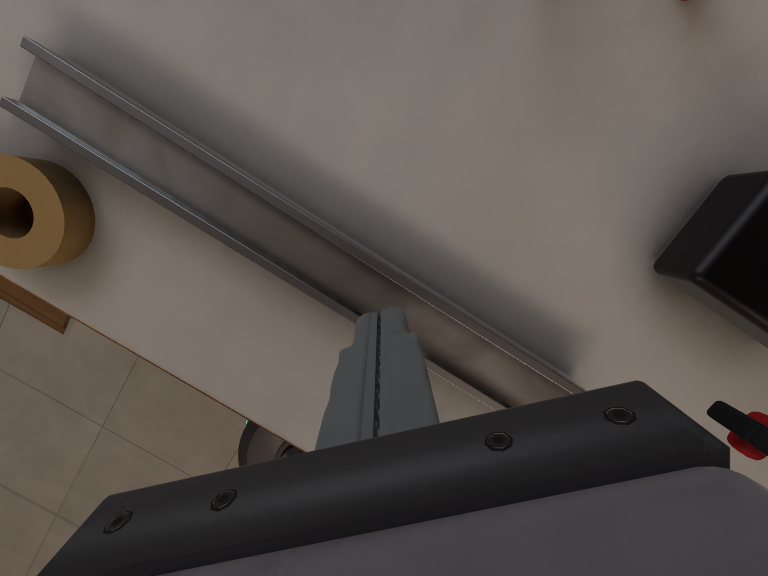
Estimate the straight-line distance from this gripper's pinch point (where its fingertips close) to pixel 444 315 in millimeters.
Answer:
124

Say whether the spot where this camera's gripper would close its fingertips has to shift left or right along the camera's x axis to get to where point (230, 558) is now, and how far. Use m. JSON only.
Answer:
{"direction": "left", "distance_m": 0.024}

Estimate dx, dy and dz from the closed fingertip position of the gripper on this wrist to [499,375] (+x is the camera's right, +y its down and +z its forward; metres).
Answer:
(0.096, 0.051, 0.123)

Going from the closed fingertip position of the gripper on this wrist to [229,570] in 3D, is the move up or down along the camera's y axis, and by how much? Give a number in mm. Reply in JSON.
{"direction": "down", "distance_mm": 18}

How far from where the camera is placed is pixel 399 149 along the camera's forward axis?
297 millimetres

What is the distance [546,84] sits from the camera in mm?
283

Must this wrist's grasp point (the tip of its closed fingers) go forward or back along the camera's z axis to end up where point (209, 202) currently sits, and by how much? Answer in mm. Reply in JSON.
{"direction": "forward", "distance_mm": 104}

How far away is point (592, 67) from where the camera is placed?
10.98 inches

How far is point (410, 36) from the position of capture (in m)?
0.280

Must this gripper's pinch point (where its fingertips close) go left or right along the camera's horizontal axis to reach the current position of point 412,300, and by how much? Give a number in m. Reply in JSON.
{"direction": "right", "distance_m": 0.022}

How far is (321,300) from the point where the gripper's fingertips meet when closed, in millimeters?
117

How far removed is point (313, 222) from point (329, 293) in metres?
0.059

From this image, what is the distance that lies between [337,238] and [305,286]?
46 mm

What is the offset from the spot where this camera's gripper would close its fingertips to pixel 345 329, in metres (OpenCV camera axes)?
(-0.035, 0.015, 0.146)

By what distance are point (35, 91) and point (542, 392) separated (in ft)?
1.516

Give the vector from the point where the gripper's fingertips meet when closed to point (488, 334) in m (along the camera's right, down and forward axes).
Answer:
(0.081, 0.014, 0.105)

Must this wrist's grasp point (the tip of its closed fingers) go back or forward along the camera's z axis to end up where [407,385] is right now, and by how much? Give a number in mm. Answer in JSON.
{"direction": "back", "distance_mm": 76}

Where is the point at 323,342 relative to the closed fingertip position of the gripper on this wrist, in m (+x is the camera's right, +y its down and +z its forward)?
(-0.055, 0.027, 0.149)

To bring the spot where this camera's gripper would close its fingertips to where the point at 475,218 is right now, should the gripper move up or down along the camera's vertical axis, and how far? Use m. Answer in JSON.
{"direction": "up", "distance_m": 0.080}

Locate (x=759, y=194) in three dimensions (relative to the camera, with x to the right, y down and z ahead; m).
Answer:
(0.249, -0.062, 0.244)
